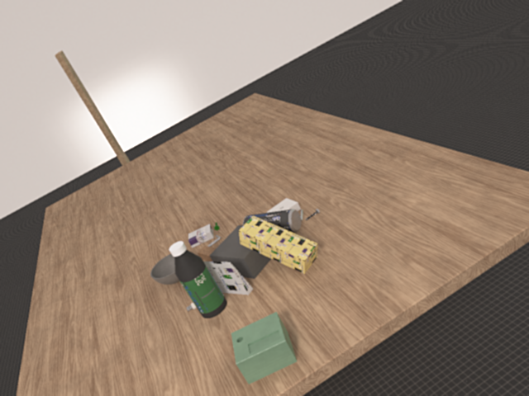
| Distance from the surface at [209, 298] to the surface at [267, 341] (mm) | 215 |
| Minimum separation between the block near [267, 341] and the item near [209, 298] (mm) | 141 |
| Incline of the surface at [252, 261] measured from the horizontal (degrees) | 90 |
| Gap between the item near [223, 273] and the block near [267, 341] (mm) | 155 |
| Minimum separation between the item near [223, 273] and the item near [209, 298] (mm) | 15 |
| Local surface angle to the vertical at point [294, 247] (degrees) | 64 |
